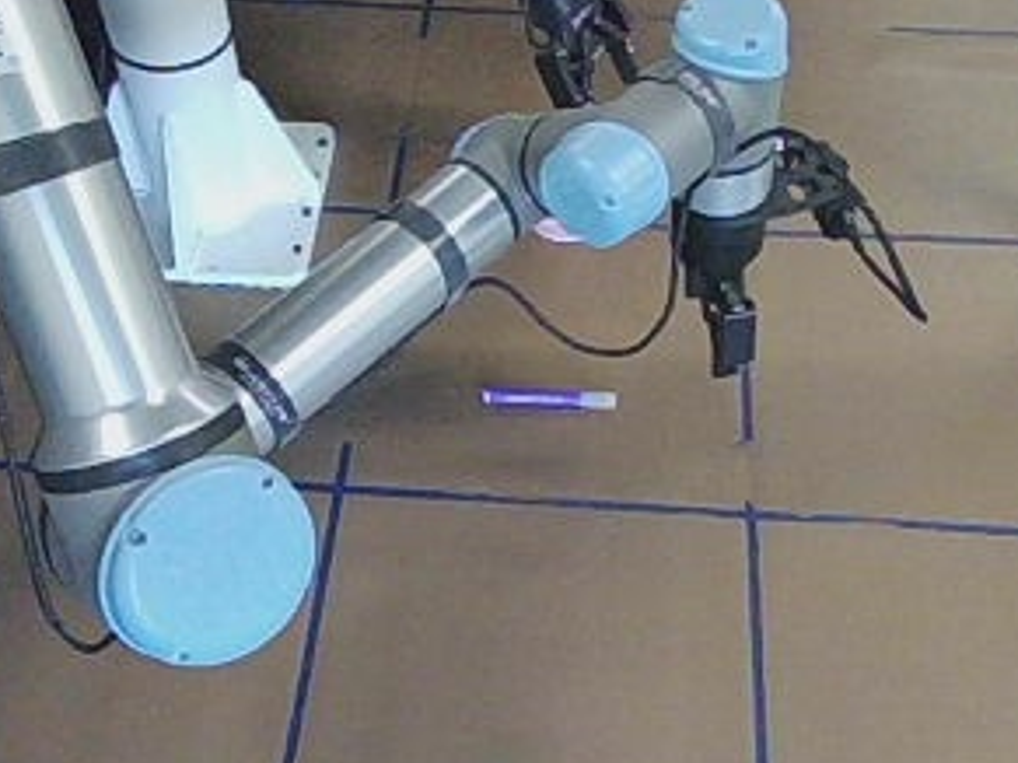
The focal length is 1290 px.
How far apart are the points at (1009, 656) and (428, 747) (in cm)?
52.3
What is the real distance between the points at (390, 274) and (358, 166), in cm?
70.6
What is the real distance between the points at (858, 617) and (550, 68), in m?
0.60
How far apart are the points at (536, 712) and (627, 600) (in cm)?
14.2
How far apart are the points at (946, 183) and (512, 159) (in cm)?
80.2
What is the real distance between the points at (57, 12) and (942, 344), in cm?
101.1
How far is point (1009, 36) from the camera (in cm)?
167.2
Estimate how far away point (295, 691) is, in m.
1.13
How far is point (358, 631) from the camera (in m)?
1.16
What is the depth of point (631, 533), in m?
1.22
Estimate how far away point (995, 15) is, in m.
1.71
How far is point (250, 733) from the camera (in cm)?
110.8
